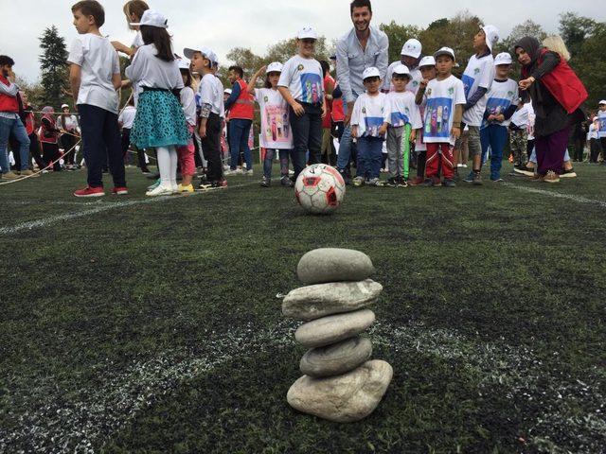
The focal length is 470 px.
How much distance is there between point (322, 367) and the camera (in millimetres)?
1290

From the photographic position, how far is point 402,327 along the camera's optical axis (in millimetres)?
1750

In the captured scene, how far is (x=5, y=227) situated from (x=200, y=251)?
1959 mm

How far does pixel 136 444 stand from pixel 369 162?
5.98m

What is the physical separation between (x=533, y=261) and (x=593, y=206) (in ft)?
8.15

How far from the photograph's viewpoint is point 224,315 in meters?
1.88

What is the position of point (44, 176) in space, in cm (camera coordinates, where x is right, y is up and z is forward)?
(-575, 113, 1041)

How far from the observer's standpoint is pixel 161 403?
4.32 ft

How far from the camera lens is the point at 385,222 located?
3.72m

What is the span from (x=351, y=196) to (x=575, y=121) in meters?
3.37

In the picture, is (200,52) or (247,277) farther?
(200,52)

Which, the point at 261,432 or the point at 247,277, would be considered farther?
the point at 247,277

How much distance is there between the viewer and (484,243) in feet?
9.71

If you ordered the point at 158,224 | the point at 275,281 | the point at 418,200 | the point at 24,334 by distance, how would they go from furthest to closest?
the point at 418,200 → the point at 158,224 → the point at 275,281 → the point at 24,334

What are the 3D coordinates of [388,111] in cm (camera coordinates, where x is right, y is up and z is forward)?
(117, 158, 641)

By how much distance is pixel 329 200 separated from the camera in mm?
4027

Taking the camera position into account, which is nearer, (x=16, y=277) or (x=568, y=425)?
(x=568, y=425)

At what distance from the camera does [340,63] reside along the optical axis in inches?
258

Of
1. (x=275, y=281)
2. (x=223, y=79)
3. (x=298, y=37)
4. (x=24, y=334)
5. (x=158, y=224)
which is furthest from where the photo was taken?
(x=223, y=79)

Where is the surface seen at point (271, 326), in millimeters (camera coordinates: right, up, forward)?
(-120, -379, 1776)

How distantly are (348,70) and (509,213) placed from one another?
3415 mm

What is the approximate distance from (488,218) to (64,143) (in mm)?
13969

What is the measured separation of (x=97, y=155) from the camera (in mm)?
5488
